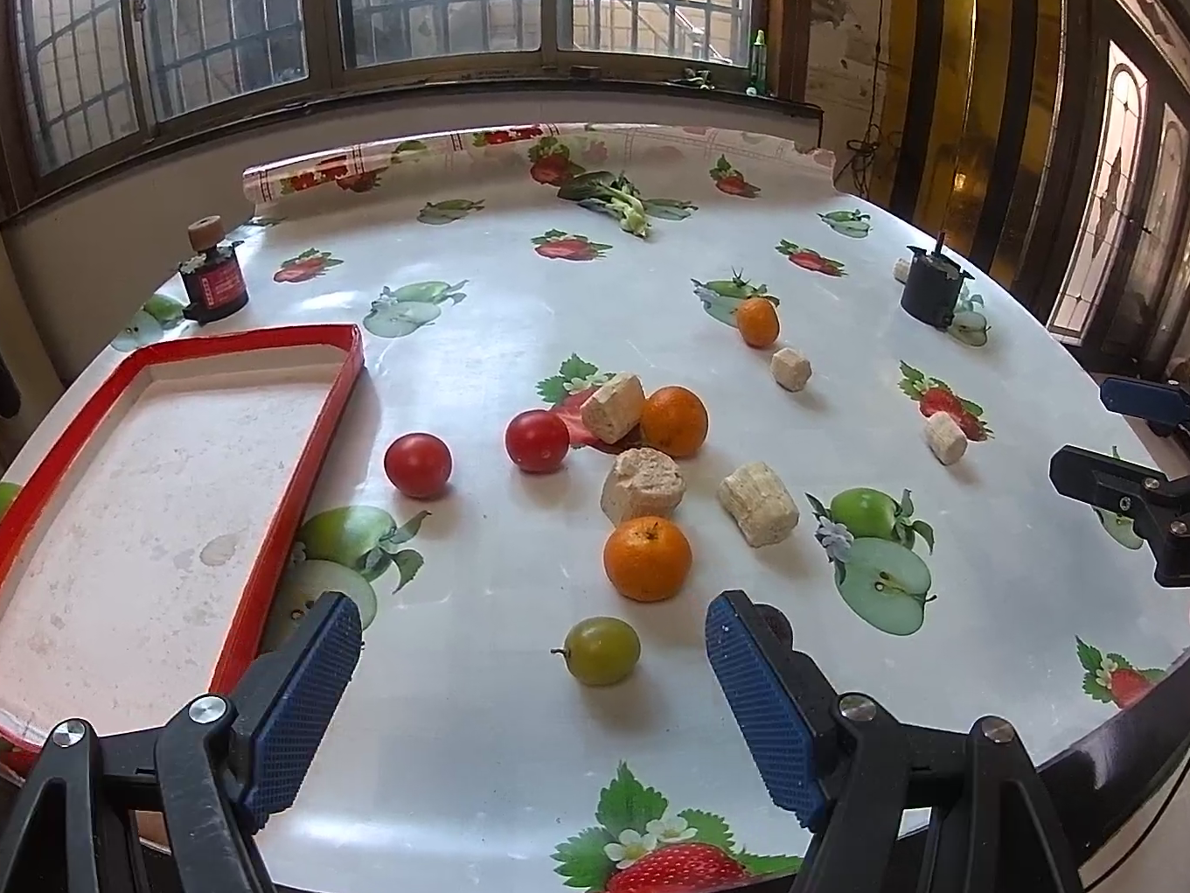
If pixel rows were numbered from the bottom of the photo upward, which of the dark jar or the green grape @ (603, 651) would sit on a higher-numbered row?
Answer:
the dark jar
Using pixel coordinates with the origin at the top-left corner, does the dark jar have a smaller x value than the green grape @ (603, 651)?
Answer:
yes
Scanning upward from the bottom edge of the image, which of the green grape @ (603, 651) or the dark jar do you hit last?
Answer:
the dark jar
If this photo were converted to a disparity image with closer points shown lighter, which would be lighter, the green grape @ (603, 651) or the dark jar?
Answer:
the green grape
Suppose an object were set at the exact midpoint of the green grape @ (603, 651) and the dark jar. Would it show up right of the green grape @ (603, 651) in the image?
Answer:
no
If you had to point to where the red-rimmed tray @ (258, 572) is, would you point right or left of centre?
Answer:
left
